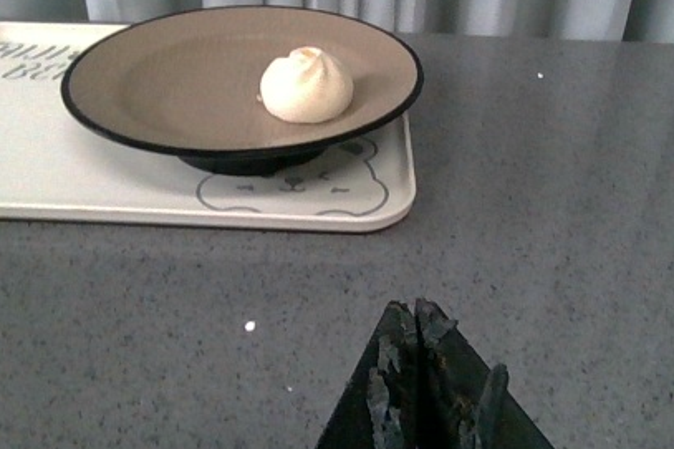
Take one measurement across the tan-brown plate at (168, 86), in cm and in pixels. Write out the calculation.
Actual size: about 21.4 cm
Edge pixels: (62, 90), (419, 90)
Size in the image = 419 - 62 = 357 px
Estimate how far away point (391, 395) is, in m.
0.08
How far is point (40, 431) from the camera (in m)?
0.25
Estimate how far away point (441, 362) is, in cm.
8.2
